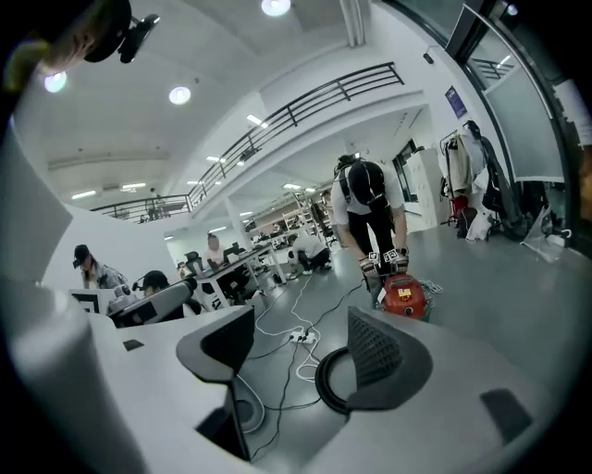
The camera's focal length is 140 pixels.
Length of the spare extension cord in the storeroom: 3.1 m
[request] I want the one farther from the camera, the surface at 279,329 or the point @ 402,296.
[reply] the surface at 279,329
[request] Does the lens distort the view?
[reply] Yes, strong fisheye curvature with dark corners.
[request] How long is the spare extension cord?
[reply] The spare extension cord is 3.1 m long.
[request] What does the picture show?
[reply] A fisheye view past gripper jaws of a bright workspace where a person in a cap bends over a red object, with cables on the floor and other people at desks.
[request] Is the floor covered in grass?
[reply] No, it's a smooth grey floor.
